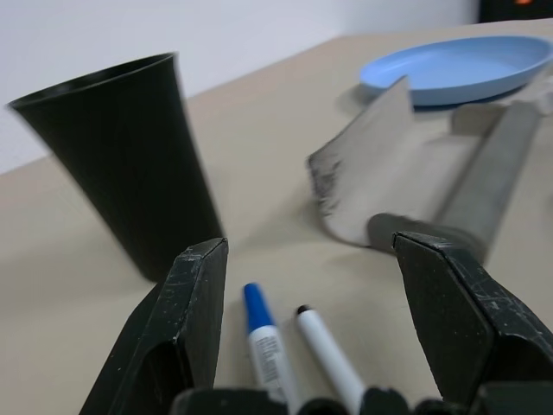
Does this frame include the markers?
Answer: yes
Length of the straight line joining the spot at pixel (320, 274) and the spot at pixel (155, 98), in centimetres? Reply in plain English.
Answer: Straight line: 11.4 centimeters.
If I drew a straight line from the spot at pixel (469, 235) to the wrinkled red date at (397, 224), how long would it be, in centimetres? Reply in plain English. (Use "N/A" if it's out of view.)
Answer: N/A
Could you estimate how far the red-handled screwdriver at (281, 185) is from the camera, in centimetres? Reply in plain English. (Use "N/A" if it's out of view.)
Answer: N/A
What's the camera's distance to the spot at pixel (471, 223), in centimetres? Reply in plain English.
Answer: 14.9 centimeters.
